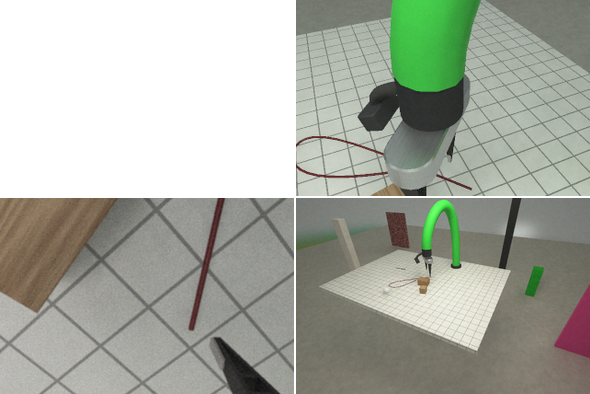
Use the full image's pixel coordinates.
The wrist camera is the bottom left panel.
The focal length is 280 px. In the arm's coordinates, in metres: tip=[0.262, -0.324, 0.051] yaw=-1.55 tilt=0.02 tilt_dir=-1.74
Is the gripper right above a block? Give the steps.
Block: pixel (27, 215)
Where the gripper would land: (110, 283)
Gap right in the image ≈ -0.031 m
Gap up in the image ≈ 0.048 m
Image right, in the arm's axes = (cos(yaw), sin(yaw)) = (cos(-1.55), sin(-1.55)) = (0.021, -1.000)
Image up, in the arm's axes = (-sin(yaw), cos(yaw)) = (1.000, 0.021)
Move = gap right × image right + gap up × image up = -0.031 × (0.021, -1.000) + 0.048 × (1.000, 0.021) = (0.047, 0.032) m
Goal = tip + move = (0.262, -0.324) + (0.047, 0.032) = (0.309, -0.292) m
Distance to move = √(0.047² + 0.032²) = 0.057 m
Lined up (within 0.02 m)? 0.057 ≥ 0.02, so no
